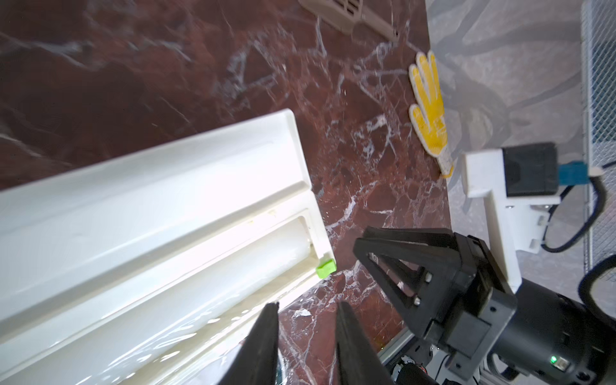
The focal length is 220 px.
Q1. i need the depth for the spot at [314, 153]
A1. 310 millimetres

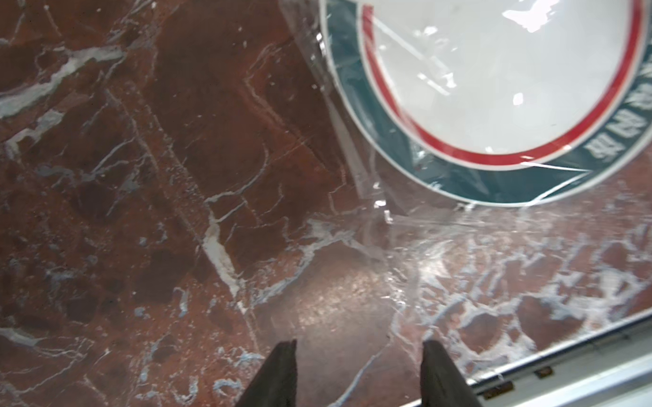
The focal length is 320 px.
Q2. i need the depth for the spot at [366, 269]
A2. 179 millimetres

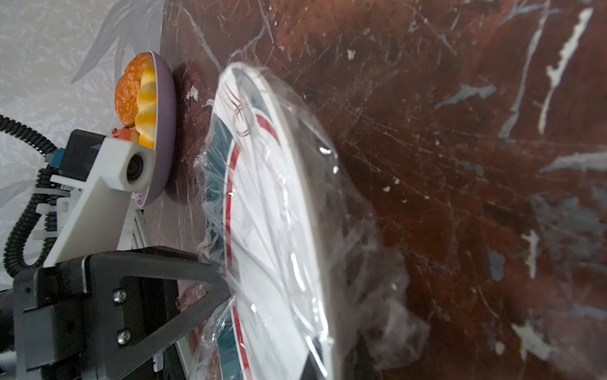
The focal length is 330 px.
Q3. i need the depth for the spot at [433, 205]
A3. 117 millimetres

